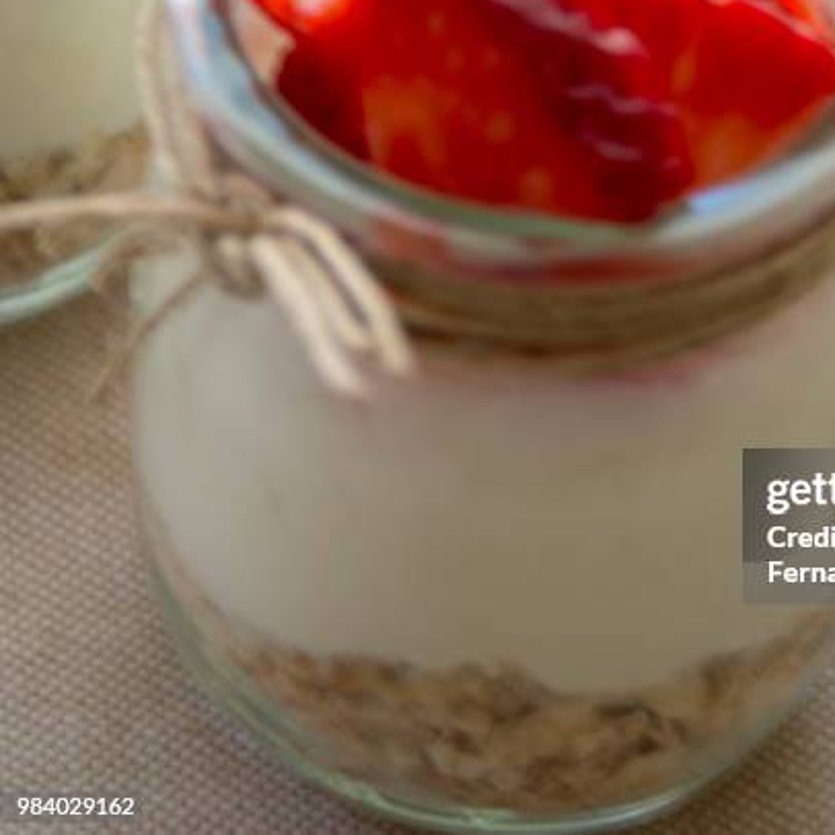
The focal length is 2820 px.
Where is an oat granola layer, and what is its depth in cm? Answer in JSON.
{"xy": [513, 718], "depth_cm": 25.9}
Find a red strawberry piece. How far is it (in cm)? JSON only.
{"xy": [729, 66], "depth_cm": 24.3}
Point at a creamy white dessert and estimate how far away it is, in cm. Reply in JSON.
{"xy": [506, 486], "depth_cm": 24.1}
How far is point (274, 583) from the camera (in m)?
0.255
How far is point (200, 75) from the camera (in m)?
0.236
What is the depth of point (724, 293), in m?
0.235
